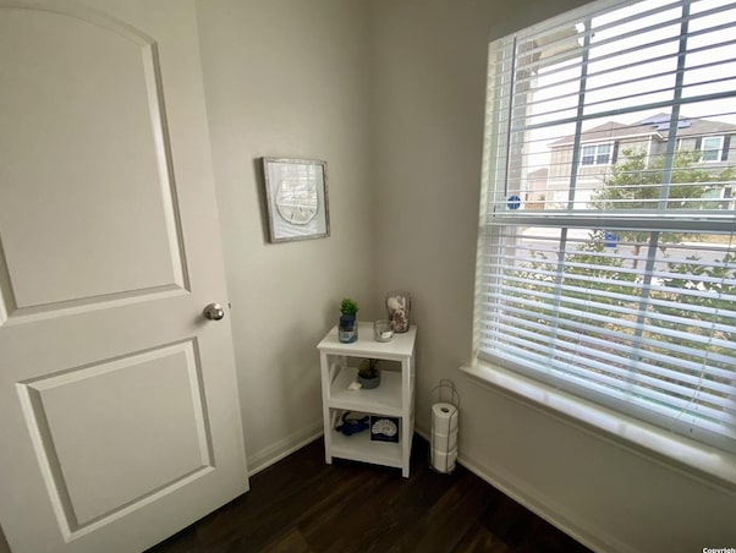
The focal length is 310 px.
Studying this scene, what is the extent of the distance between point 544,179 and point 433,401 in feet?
4.02

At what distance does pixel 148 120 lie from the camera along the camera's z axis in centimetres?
101

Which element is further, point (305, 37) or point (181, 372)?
point (305, 37)

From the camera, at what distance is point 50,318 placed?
945mm

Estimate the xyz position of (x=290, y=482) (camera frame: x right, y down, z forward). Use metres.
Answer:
(-0.37, 1.00, 1.53)

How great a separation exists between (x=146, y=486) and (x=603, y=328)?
178 cm

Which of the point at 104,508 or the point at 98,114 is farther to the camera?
the point at 104,508

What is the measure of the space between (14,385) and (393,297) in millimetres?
1389

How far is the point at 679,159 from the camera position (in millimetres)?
914

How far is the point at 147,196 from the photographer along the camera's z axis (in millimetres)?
1038

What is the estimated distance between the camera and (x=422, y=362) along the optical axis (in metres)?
1.74

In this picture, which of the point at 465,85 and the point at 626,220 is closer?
the point at 626,220

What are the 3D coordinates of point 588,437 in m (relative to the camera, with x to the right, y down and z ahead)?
(0.81, 0.59, 1.16)

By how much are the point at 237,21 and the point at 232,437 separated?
1.73 meters

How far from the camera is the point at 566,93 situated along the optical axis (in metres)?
1.08

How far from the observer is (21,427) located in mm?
947

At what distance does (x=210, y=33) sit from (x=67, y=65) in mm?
529

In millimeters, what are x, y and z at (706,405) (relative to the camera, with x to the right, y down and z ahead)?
(1053, 401, 976)

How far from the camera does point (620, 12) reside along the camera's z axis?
37.4 inches

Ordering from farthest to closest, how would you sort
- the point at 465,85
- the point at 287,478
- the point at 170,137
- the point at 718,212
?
the point at 287,478 > the point at 465,85 > the point at 170,137 > the point at 718,212

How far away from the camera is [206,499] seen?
1337mm

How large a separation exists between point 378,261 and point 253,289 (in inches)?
29.4

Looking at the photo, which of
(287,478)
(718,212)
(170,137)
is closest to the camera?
(718,212)
